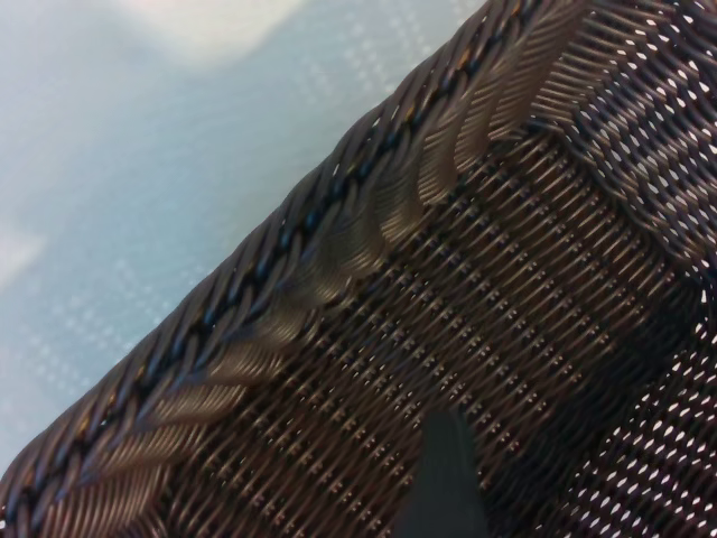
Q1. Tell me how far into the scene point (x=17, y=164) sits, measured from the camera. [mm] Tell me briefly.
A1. From where the picture was taken, point (x=17, y=164) is about 226 mm away.

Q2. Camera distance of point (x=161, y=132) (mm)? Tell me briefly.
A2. The distance between the lens and point (x=161, y=132) is 236 mm.

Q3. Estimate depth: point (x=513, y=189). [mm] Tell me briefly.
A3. From where the picture was taken, point (x=513, y=189) is about 263 mm away.

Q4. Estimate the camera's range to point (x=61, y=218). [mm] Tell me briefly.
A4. The depth of point (x=61, y=218) is 230 mm.

